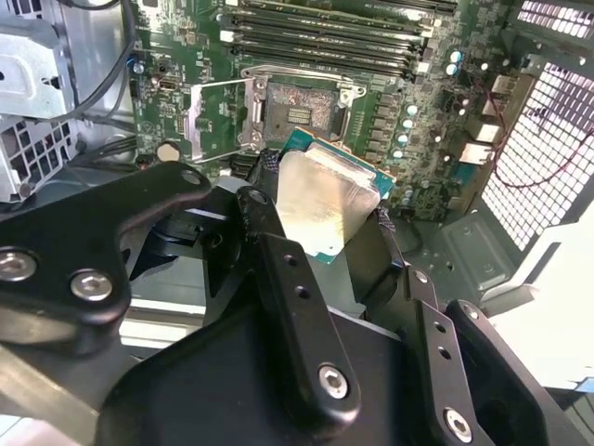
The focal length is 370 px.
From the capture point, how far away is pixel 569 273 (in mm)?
235

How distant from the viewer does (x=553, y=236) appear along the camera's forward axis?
0.218 m

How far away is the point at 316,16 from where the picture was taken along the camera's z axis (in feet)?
0.863

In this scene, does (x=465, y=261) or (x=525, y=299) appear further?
(x=465, y=261)

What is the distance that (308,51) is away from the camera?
0.285 m

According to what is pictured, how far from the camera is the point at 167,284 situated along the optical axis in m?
0.255

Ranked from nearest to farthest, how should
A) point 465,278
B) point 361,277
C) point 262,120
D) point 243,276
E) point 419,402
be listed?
point 419,402, point 243,276, point 361,277, point 465,278, point 262,120

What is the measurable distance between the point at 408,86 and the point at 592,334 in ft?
0.749

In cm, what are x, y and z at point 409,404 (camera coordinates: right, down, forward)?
(2.3, 3.6, 7.2)

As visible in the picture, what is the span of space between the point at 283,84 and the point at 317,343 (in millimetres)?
266

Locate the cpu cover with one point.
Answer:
(195,124)

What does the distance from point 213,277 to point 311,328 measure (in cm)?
4.5

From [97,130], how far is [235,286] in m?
0.320

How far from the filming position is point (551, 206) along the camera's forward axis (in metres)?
0.233

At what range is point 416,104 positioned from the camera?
0.307m

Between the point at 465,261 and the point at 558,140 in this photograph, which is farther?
the point at 465,261

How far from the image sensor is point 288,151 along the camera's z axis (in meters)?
0.134

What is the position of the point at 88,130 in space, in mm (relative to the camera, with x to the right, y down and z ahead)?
(-195, -86, 345)
